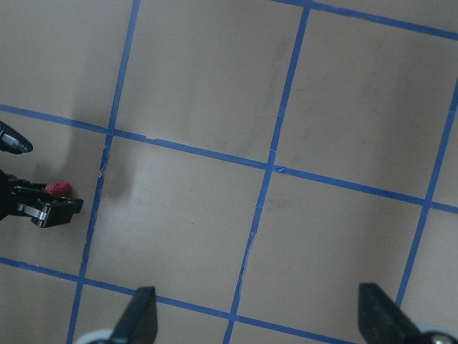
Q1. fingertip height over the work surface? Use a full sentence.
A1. The tool tip's height over the work surface is 13.3 inches.

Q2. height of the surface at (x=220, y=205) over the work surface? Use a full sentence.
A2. The surface at (x=220, y=205) is 0.0 inches above the work surface.

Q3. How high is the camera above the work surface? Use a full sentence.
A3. The lens's height over the work surface is 19.5 inches.

